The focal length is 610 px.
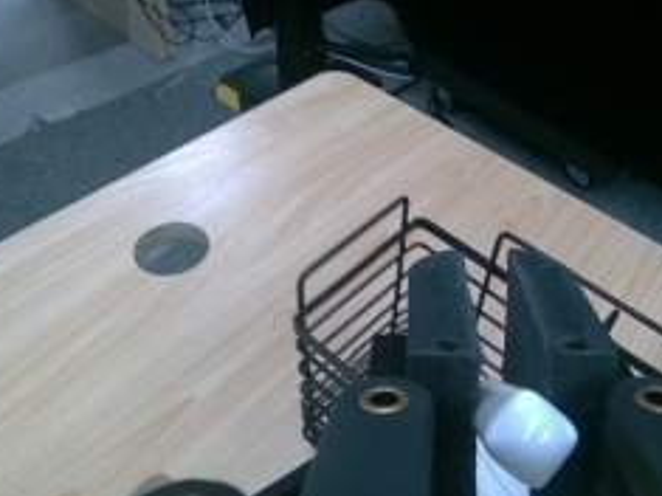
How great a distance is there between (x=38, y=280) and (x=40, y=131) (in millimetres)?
1213

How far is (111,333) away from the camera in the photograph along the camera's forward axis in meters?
0.395

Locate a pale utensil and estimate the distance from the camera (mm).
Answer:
(522, 438), 73 mm

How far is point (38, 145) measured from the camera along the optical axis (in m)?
1.471

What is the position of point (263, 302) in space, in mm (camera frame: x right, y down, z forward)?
(-42, 36, 409)

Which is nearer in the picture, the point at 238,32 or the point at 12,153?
the point at 12,153

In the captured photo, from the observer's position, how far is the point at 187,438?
0.346 metres

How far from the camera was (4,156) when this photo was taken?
1444 mm

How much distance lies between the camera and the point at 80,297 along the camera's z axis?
16.33 inches

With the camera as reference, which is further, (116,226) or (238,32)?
(238,32)

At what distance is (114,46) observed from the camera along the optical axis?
5.781 feet

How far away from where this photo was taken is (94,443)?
346mm

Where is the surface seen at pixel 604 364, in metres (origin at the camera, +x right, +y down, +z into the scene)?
(0.034, 0.015, 0.073)

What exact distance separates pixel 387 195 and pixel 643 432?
0.424m

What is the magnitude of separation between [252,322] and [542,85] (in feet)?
3.828

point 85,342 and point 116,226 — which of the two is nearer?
point 85,342

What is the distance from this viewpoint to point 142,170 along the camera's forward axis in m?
0.498

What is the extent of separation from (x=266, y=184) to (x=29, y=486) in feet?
0.830
